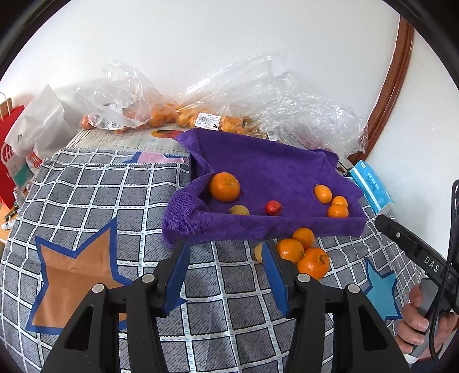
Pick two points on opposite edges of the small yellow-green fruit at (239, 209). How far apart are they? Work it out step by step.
Actual size ≈ 2.3 cm
Opposite edges: (229, 209), (248, 210)
Apparent size = √((248 - 229)² + (210 - 209)²) = 19 px
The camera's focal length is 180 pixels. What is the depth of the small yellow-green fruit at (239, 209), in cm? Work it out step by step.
Depth = focal length · actual size / apparent size = 180 · 2.3 / 19 = 21.8 cm
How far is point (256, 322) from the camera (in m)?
0.142
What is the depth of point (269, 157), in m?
0.360
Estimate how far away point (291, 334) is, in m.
0.134
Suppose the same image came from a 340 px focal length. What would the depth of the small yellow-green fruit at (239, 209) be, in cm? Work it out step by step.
Depth = focal length · actual size / apparent size = 340 · 2.3 / 19 = 41.2 cm
